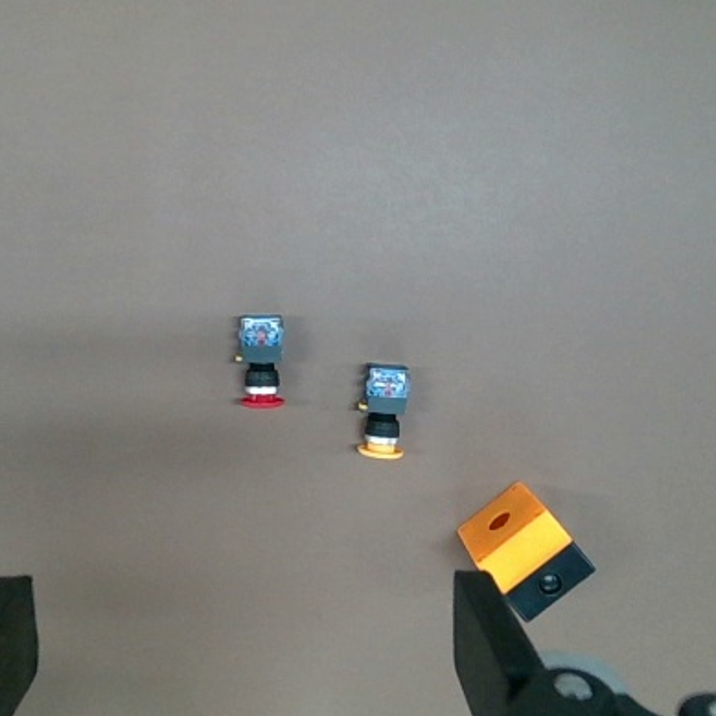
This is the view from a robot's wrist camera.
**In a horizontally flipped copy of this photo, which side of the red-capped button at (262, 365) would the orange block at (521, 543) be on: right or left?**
left

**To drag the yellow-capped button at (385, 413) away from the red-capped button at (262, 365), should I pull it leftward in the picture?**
no

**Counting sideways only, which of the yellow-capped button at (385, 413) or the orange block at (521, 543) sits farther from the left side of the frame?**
the orange block

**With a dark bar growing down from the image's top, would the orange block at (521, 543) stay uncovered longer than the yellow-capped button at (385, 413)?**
yes

